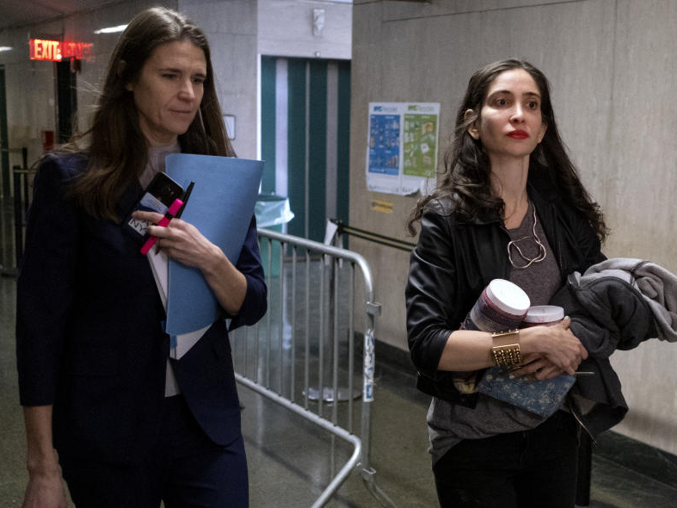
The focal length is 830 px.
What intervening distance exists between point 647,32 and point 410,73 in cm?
195

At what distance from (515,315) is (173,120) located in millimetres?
846

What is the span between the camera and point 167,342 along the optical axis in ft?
5.73

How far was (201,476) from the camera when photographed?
181cm

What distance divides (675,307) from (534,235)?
1.18ft

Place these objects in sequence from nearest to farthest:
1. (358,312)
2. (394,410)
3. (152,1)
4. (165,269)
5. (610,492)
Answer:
(165,269)
(610,492)
(394,410)
(358,312)
(152,1)

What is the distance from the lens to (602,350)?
1845 millimetres

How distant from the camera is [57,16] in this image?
10.5m

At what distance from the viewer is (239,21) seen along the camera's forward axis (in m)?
8.29

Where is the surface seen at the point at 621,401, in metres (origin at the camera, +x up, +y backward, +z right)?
(-0.34, -1.87, 0.64)

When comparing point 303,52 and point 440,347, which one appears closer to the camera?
point 440,347

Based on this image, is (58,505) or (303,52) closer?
(58,505)

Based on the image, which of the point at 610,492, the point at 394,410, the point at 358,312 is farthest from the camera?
the point at 358,312

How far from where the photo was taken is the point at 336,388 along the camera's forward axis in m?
3.96

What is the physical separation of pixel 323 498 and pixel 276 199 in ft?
16.6

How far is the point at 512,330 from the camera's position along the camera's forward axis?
1815 mm

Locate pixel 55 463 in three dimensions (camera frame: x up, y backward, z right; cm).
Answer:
(-44, -174, -59)

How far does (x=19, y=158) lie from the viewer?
12.2 m

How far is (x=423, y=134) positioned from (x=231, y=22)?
11.6 feet

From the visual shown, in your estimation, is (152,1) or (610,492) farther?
(152,1)

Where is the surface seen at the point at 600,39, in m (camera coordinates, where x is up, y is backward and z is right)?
(1.09, -4.18, 1.33)

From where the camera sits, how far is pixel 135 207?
1732mm

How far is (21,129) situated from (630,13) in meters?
10.1
